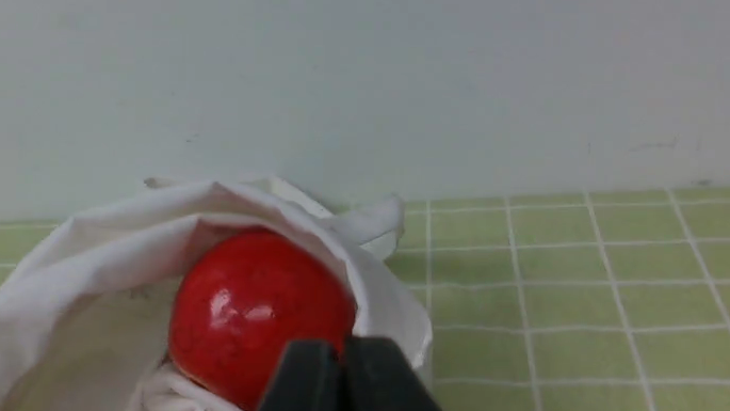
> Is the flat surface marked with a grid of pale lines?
Yes, it is.
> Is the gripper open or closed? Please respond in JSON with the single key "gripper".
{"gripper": "closed"}
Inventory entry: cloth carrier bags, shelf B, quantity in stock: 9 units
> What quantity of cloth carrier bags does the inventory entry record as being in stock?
The inventory entry records 9 units in stock.
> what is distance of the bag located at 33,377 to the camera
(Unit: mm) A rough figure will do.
418 mm
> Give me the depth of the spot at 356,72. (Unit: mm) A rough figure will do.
607 mm
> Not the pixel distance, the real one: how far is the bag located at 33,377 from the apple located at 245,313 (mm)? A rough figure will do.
99 mm
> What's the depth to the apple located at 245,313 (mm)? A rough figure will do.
409 mm
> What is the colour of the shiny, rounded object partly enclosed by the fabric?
Red
